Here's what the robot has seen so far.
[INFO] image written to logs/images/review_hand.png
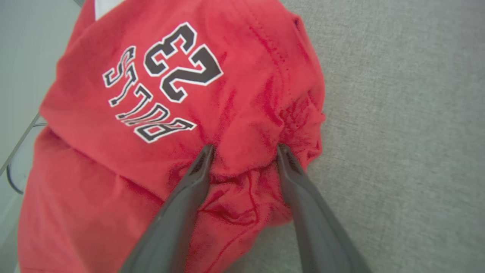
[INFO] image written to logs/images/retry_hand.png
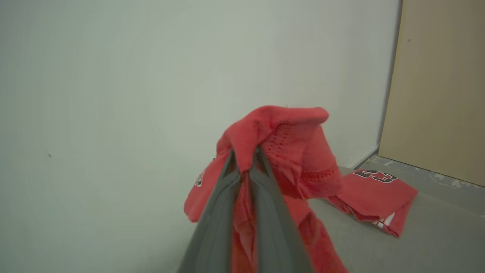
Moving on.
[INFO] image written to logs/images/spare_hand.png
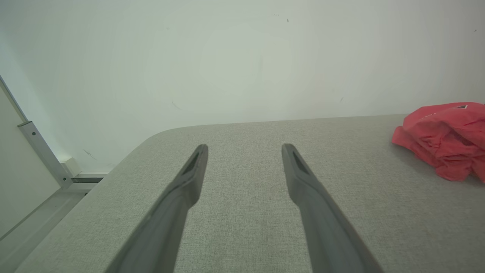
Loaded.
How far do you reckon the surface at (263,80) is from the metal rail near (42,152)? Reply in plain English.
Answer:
Looks like 88.9 cm.
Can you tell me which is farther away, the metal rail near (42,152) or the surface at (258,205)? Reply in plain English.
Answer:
the metal rail near (42,152)
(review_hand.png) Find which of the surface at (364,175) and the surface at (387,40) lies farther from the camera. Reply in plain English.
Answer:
The surface at (387,40), I'd say.
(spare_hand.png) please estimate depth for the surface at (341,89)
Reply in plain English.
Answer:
I'd say 60.3 cm.
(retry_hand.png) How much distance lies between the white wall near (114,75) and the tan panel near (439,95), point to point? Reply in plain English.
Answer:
Close to 128.2 cm.
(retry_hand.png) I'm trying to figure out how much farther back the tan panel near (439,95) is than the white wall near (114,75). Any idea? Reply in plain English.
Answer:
Estimated 49.1 cm.
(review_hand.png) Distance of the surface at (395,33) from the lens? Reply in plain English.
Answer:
I'd estimate 11.4 cm.
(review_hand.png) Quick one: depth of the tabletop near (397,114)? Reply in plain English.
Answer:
That's 9.8 cm.
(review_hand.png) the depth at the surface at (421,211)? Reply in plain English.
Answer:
8.4 cm, roughly.
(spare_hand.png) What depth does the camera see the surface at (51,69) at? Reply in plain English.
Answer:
Around 62.6 cm.
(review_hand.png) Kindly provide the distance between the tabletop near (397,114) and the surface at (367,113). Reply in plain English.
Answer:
About 1.6 cm.
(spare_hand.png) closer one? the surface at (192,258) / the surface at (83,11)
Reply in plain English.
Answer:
Looks like the surface at (192,258).
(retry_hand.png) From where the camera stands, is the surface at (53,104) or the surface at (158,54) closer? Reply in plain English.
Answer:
The surface at (53,104), it seems.
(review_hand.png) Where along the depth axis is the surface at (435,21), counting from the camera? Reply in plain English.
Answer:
The surface at (435,21) sits about 11.4 cm away.
